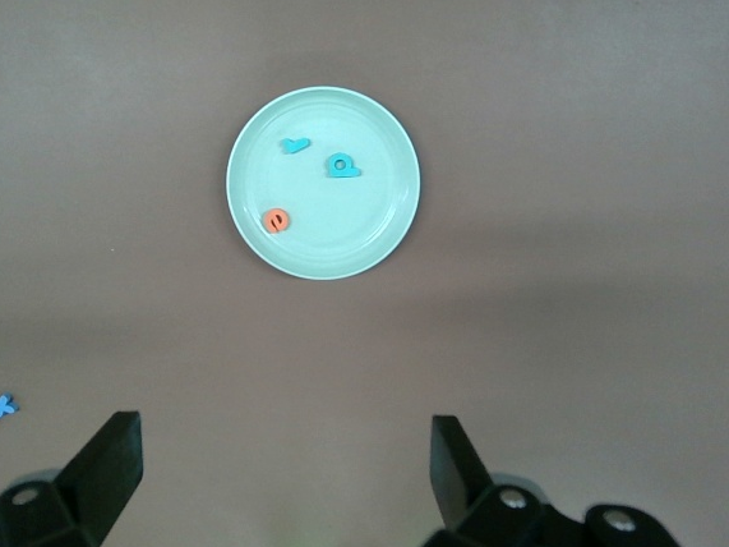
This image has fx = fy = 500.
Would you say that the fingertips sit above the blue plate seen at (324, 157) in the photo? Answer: No.
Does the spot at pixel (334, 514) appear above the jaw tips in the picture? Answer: No.
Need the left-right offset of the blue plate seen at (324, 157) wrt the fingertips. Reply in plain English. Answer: Seen from the wrist camera, the blue plate seen at (324, 157) is offset from the fingertips by 1.5 cm right.
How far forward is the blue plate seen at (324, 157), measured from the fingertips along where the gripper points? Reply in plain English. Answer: In the gripper's forward direction, the gap from the tips to the blue plate seen at (324, 157) measures 37.0 cm.
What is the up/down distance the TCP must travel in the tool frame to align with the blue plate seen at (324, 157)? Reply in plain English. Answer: In the wrist view, the vertical jog that puts the tool tip in line with the blue plate seen at (324, 157) is 11.0 cm up.
